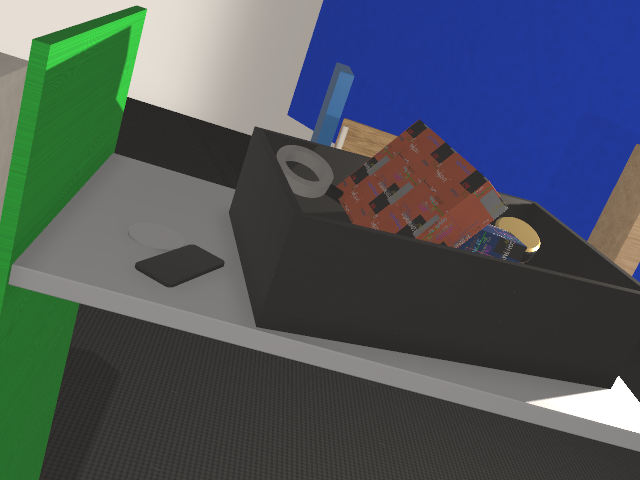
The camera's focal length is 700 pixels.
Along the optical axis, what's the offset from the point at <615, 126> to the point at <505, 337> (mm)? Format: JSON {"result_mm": -3509}
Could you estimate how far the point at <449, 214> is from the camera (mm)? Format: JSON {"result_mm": 983}
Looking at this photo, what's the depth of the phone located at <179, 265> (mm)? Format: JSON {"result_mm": 1019}
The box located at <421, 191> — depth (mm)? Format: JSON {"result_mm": 1064}
